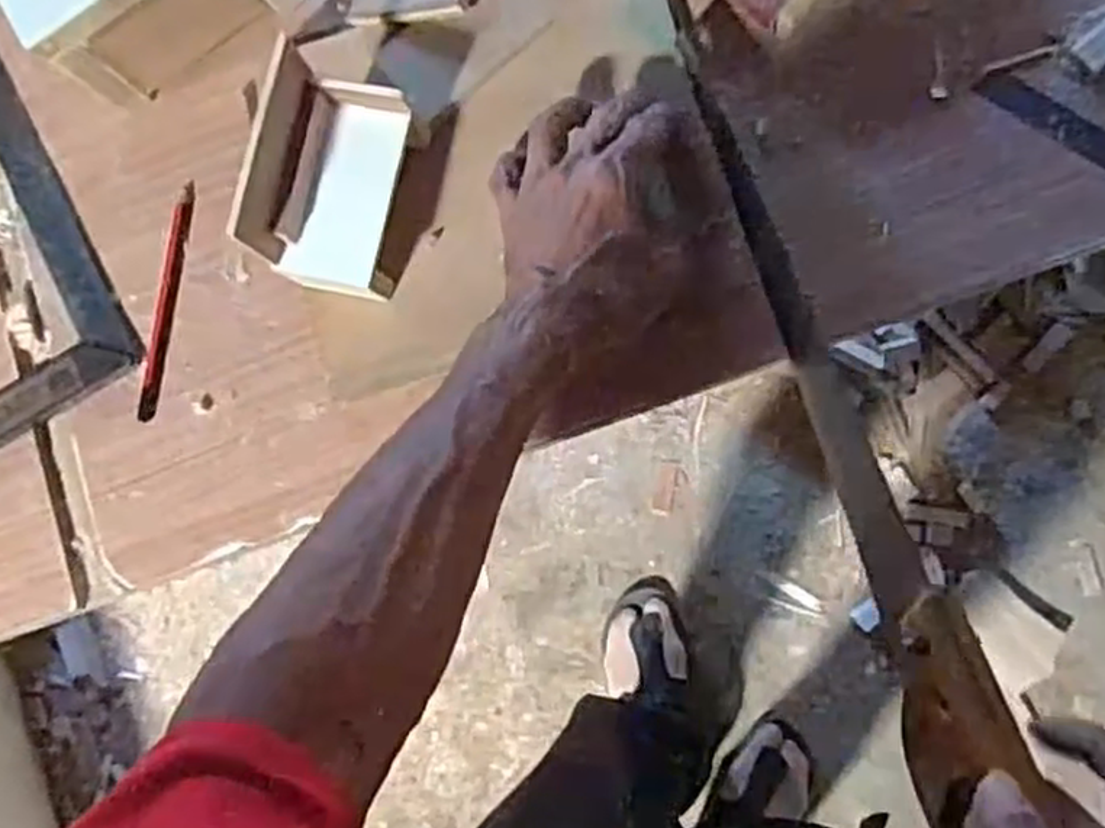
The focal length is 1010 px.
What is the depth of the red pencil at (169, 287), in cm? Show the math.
Opposite edges: (187, 182), (142, 422)
Physical span across the line of sight ~ 14.1 cm
Apparent span = sqrt((187 - 142)**2 + (422 - 182)**2) = 244 px
Depth = focal length * physical span / apparent span = 1010 * 14.1 / 244 = 58.4 cm
